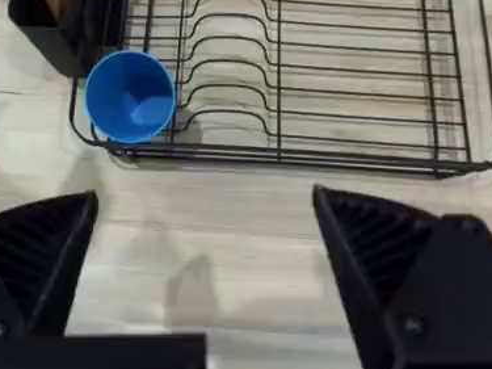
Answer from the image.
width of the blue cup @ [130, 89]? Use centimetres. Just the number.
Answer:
7.6
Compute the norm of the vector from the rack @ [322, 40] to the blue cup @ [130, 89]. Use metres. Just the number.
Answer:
0.225
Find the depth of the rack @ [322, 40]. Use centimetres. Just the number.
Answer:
53.5
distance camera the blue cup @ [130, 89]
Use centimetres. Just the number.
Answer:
46.3
